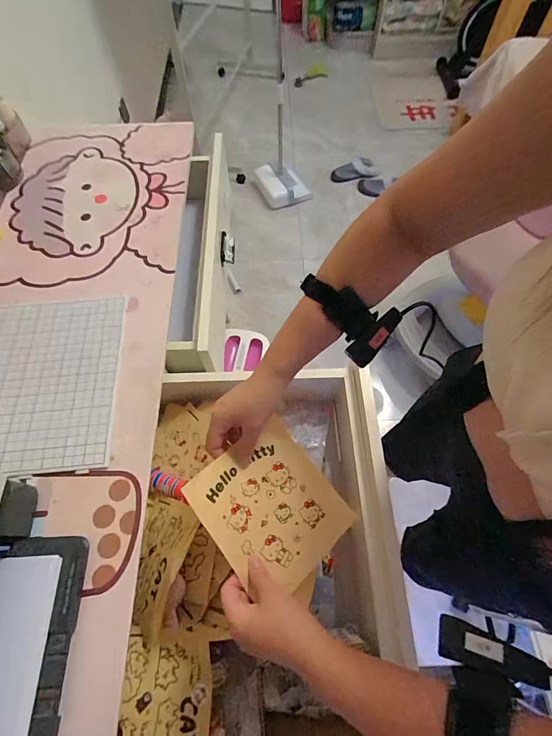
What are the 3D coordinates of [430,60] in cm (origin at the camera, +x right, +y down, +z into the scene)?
(91.8, -182.1, 212.6)

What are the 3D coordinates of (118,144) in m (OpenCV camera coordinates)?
(-0.344, -0.490, 0.791)

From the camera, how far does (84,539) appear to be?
0.429 metres

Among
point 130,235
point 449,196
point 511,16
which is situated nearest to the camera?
point 449,196

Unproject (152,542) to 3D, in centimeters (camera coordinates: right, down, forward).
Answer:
(-18.4, 26.2, 53.6)

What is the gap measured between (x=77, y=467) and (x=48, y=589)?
13.8 cm

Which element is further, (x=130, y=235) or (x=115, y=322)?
(x=130, y=235)

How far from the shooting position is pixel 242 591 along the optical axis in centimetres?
35.7

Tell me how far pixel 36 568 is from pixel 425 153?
7.717 ft

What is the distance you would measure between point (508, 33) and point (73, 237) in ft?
6.471

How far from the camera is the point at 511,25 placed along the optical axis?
147.9 centimetres

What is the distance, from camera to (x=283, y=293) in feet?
5.130

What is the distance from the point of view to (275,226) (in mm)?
1684

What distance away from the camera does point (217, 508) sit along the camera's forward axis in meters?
0.378

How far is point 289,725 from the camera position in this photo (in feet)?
1.429

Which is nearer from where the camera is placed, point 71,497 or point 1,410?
point 71,497

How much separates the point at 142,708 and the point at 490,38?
2.375 metres

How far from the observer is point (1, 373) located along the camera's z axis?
0.534 metres

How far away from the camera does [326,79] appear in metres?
2.234

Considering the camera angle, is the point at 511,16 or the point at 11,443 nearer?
the point at 11,443

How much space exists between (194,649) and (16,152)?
963mm

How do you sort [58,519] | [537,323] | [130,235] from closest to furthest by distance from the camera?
[537,323] < [58,519] < [130,235]

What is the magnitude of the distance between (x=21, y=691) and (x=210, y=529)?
0.235 m
